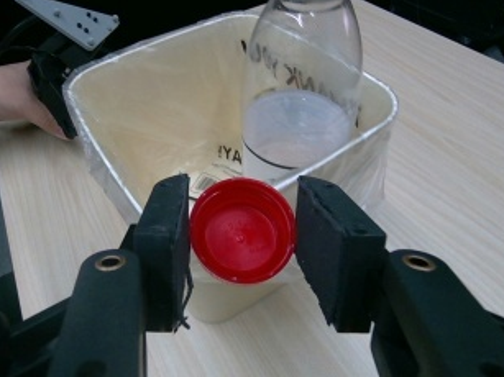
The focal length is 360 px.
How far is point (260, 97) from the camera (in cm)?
17.6
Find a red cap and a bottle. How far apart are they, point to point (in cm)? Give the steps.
Red cap: at (240, 218), depth ≈ 10.3 cm
Bottle: at (301, 77), depth ≈ 16.2 cm
Difference across the image ≈ 6.6 cm
Depth difference = 16.2 - 10.3 = 5.9 cm
Total distance = √(difference across the image² + depth difference²) = √(6.6² + 5.9²) = 8.9 cm
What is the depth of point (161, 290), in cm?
7.5
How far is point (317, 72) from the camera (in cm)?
16.0
